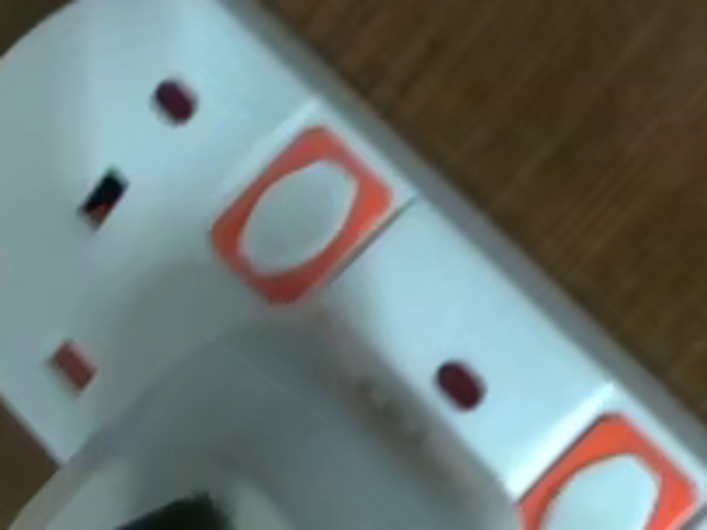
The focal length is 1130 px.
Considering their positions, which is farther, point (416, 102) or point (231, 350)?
point (416, 102)

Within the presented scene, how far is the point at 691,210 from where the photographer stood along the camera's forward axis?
15.6cm

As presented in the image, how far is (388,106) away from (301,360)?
0.06 meters

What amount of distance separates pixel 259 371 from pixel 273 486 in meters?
0.01

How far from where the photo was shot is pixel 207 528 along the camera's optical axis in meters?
0.12

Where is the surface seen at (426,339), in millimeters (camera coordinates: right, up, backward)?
(10, -10, -146)

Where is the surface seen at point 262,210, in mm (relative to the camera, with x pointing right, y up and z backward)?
(-12, 7, -154)

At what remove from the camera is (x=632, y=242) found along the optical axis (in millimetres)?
159

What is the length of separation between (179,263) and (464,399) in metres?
0.04

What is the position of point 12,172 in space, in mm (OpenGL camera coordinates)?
(-49, 13, -168)

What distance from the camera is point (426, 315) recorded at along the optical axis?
14.7 centimetres

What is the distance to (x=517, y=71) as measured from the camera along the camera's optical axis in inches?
6.48

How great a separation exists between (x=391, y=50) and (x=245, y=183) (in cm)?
3.4

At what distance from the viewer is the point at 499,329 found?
0.14 metres

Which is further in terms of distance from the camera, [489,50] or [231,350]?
[489,50]

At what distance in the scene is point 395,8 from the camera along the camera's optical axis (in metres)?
0.17

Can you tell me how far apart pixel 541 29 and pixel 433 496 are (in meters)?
0.08

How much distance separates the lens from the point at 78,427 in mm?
166

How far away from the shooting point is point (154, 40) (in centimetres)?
15.9

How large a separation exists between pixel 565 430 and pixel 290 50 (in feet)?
0.21
